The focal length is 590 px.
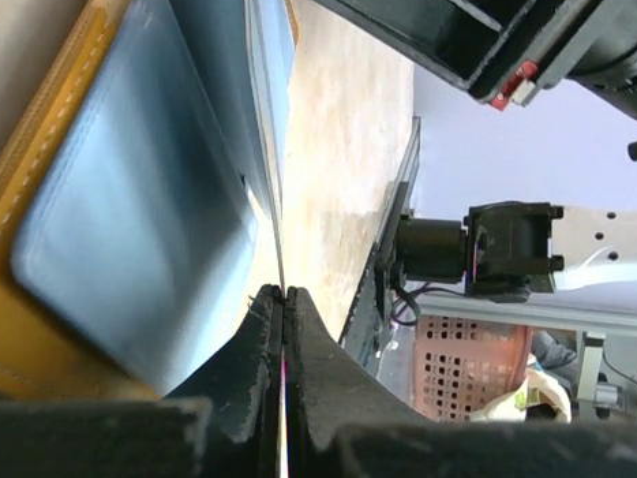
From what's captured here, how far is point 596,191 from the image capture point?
843 mm

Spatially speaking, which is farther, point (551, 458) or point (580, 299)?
point (580, 299)

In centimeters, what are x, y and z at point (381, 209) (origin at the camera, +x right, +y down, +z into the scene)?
(5.5, -2.6, 52.8)

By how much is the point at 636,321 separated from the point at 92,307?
97.5 cm

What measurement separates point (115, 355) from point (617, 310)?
3.158 ft

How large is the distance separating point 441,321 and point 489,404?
15.0cm

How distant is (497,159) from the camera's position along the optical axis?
859 mm

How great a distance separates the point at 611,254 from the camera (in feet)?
1.645

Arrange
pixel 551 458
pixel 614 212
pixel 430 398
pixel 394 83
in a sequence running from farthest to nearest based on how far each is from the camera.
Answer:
pixel 430 398 > pixel 394 83 > pixel 614 212 > pixel 551 458

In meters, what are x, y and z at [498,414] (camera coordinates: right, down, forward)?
(0.278, 0.272, 0.939)

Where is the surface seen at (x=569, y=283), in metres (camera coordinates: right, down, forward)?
(0.213, 0.037, 0.516)

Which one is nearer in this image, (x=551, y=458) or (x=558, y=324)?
(x=551, y=458)

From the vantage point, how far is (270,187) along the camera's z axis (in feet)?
0.525

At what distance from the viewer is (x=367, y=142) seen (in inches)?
16.93

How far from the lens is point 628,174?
2.694ft

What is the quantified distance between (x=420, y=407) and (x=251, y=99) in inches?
38.61

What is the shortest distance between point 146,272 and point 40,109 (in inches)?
1.55

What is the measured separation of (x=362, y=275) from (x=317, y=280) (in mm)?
149

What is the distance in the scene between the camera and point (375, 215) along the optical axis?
0.503 m

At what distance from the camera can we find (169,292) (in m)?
0.126

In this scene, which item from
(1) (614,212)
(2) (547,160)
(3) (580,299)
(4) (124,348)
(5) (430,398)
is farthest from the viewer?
(5) (430,398)

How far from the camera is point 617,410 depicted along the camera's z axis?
1.092m

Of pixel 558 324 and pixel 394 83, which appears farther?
pixel 558 324
